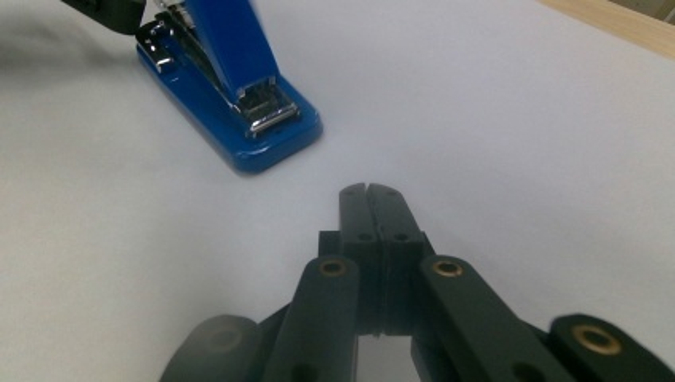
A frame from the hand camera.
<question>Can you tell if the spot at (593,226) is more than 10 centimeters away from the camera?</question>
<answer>Yes</answer>
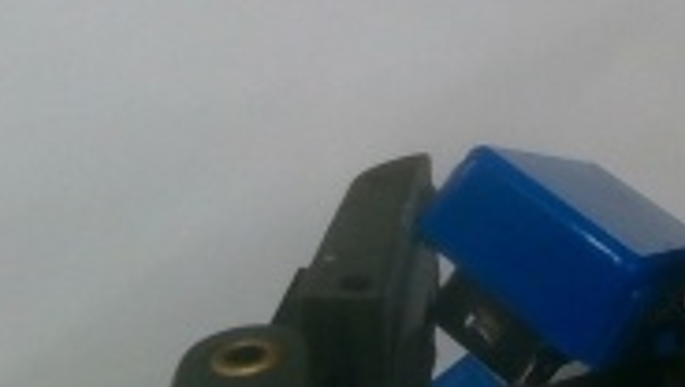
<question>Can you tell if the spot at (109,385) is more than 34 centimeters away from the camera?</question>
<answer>No</answer>
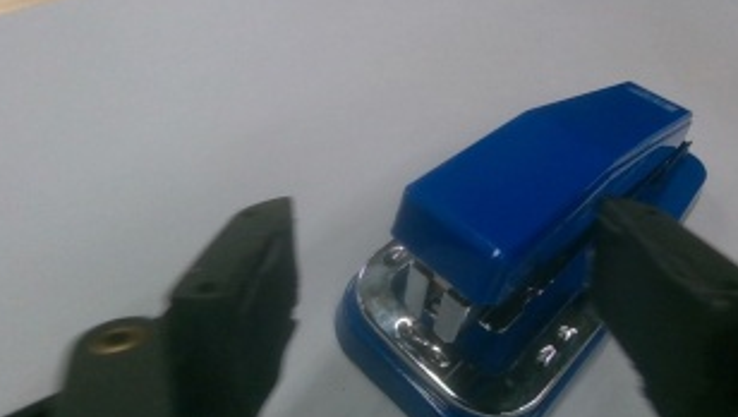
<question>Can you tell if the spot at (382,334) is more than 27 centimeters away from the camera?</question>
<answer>No</answer>
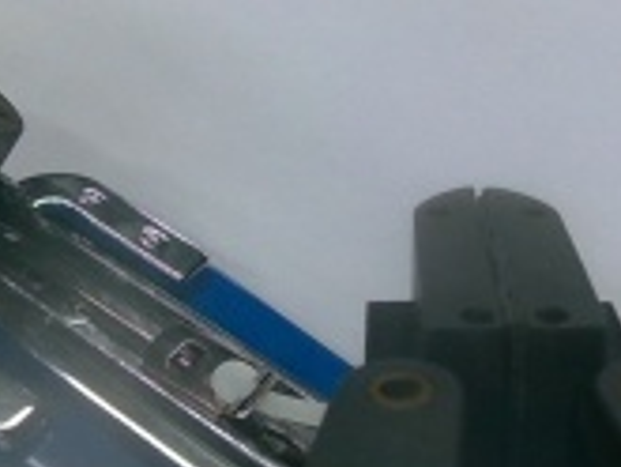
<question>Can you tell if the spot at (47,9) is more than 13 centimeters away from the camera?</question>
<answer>Yes</answer>
